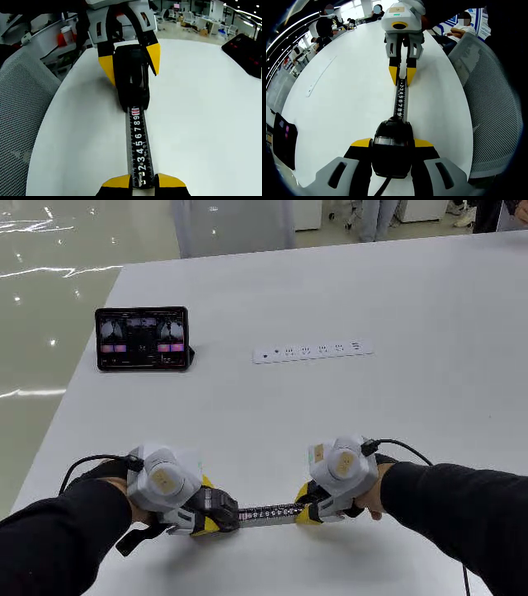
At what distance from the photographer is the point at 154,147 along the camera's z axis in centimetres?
13.6

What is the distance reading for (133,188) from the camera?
10.0 cm

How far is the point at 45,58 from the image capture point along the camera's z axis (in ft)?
3.084

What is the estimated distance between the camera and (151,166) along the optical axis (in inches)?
4.47

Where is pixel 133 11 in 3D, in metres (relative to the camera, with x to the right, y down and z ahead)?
(-0.001, -0.128, 0.148)

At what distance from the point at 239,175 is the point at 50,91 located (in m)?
0.428

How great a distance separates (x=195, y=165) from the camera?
0.365 ft

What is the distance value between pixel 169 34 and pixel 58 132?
10.737 feet

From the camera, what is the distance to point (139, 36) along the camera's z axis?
168 mm

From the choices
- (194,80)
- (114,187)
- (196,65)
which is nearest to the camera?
(114,187)

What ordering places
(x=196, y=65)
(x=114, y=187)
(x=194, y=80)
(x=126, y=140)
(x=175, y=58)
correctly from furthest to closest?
(x=175, y=58), (x=196, y=65), (x=194, y=80), (x=126, y=140), (x=114, y=187)

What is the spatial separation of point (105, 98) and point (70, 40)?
110.9cm

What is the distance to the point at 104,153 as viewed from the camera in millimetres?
138

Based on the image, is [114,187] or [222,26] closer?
[114,187]

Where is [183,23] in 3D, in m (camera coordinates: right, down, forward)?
(1.690, -2.659, 3.400)

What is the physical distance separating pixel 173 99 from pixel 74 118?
0.169m

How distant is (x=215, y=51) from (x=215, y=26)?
4044 millimetres

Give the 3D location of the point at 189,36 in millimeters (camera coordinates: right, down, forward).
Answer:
(1453, -1669, 2678)

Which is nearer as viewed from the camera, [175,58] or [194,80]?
[194,80]

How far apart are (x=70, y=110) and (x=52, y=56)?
107.5 cm

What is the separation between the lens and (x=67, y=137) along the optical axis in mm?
161

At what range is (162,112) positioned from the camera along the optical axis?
0.571 feet
